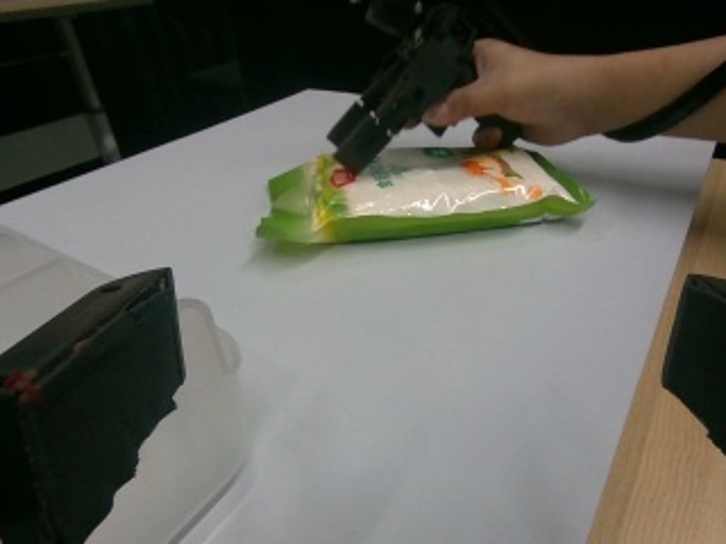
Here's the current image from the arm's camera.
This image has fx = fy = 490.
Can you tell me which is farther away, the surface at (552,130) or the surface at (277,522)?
The surface at (552,130).
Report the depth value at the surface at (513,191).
Approx. 32.6 cm.
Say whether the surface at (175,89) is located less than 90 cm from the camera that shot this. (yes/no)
No.
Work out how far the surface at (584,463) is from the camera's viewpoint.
Approx. 18.4 cm.
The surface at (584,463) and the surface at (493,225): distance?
Approx. 18.1 cm.
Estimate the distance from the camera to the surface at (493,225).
Approx. 33.2 cm.
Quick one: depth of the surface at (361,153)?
Approx. 34.7 cm.
